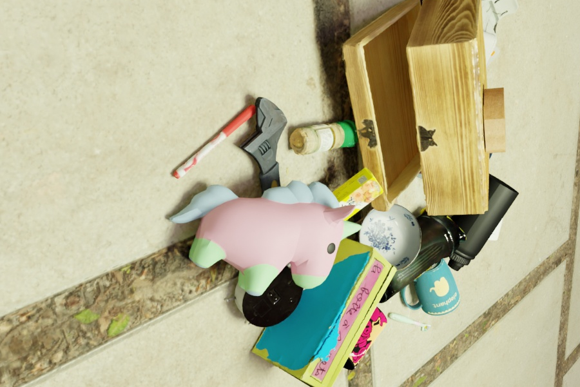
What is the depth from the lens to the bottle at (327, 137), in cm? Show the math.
Edges: (289, 143), (356, 132)
Physical size across the view ≈ 10.0 cm
Apparent size = sqrt((356 - 289)^2 + (143 - 132)^2) = 68 px
Focal length ≈ 590 px
Depth = focal length * physical size / apparent size = 590 * 10.0 / 68 = 86.8 cm
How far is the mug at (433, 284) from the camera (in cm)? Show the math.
Edges: (402, 303), (451, 269)
Physical size across the view ≈ 11.7 cm
Apparent size = sqrt((451 - 402)^2 + (303 - 269)^2) = 60 px
Depth = focal length * physical size / apparent size = 590 * 11.7 / 60 = 115.0 cm
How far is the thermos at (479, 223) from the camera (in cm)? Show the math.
Edges: (505, 183), (448, 265)
Physical size across the view ≈ 20.1 cm
Apparent size = sqrt((505 - 448)^2 + (265 - 183)^2) = 100 px
Depth = focal length * physical size / apparent size = 590 * 20.1 / 100 = 118.6 cm
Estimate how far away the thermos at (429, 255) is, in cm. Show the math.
Edges: (424, 213), (385, 301)
Physical size across the view ≈ 17.6 cm
Apparent size = sqrt((424 - 385)^2 + (301 - 213)^2) = 96 px
Depth = focal length * physical size / apparent size = 590 * 17.6 / 96 = 108.2 cm
